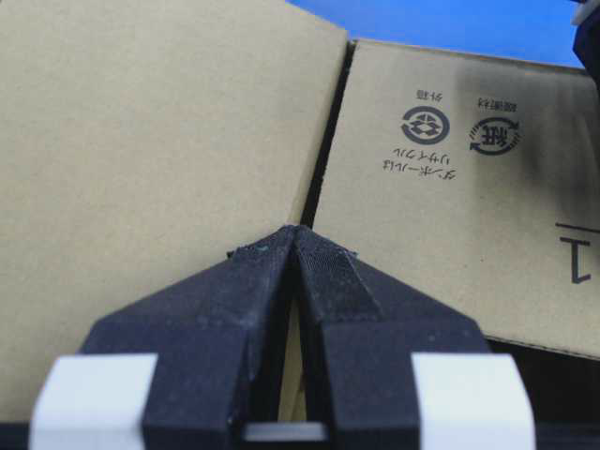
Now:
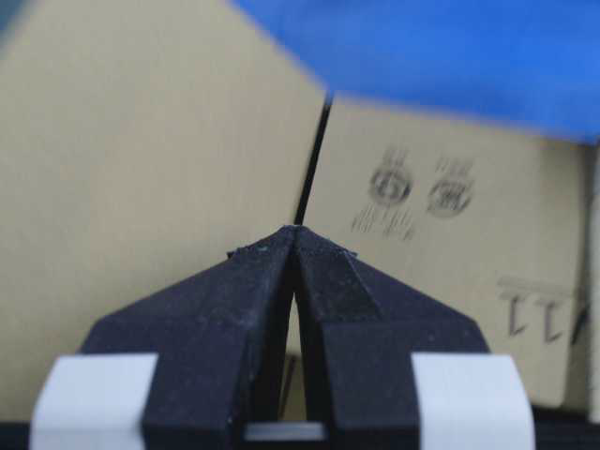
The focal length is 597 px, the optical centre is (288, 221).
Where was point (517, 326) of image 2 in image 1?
[580, 273]
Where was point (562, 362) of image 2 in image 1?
out of view
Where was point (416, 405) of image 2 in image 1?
on the gripper
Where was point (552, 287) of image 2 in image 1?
out of view
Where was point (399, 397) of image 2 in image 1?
on the gripper
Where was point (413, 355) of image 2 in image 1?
on the gripper
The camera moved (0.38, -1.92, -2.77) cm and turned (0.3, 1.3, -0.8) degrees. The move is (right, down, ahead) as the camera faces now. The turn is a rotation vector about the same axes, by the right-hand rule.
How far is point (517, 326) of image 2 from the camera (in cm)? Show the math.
In image 1: (580, 273)
Lens distortion: small
Corrected for the turn = (580, 273) rotated by (-0.3, -1.3, 0.8) degrees = (563, 280)
Disparity in x = 563 - 517 = 46 px
Pixels from centre = 563 - 288 = 275 px
Depth = (focal length * move right - pixels from centre * move ahead) / disparity = (597 * 0.38 - 275 * (-2.77)) / 46 = (226.86 - (-761.75)) / 46 = 988.61 / 46 = 21.5 cm
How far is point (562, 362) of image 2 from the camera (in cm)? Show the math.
In image 1: out of view, so can't triangulate
Depth by eye ≈ 20.2 cm
